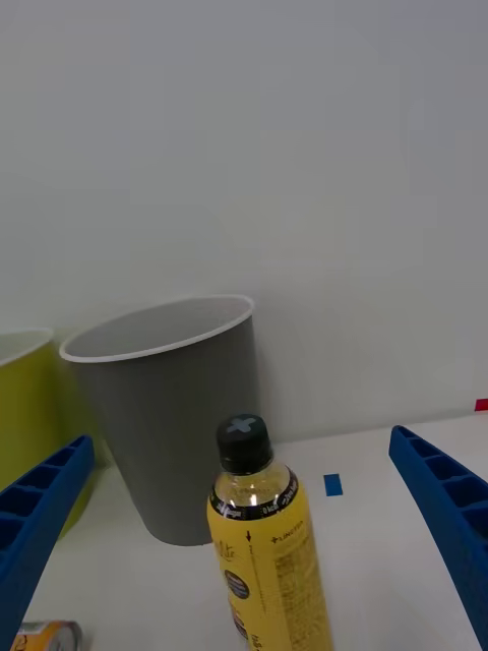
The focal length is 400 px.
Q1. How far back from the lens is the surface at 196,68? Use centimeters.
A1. approx. 42.1cm

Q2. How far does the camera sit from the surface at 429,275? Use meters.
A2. approx. 0.490m

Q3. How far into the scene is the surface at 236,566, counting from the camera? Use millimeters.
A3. approx. 225mm

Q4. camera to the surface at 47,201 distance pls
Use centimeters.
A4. approx. 46.8cm

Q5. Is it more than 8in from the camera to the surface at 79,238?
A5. yep

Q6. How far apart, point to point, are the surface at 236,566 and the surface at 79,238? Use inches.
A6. approx. 15.9in

